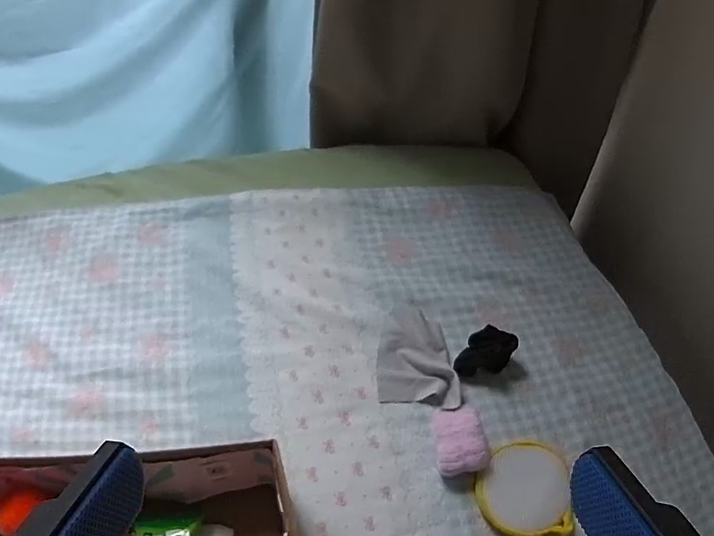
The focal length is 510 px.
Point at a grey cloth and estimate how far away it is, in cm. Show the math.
Position in the image: (416, 369)
Endpoints: (377, 357), (449, 357)
Apparent size = 449 - 377 = 72 px
Actual size ~ 8.7 cm
Distance = focal length * actual size / apparent size = 510 * 8.7 / 72 = 61.6 cm
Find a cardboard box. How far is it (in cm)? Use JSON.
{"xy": [236, 482], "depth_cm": 47.2}
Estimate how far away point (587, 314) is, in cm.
67.0
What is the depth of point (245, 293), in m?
0.656
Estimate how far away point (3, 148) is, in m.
0.892
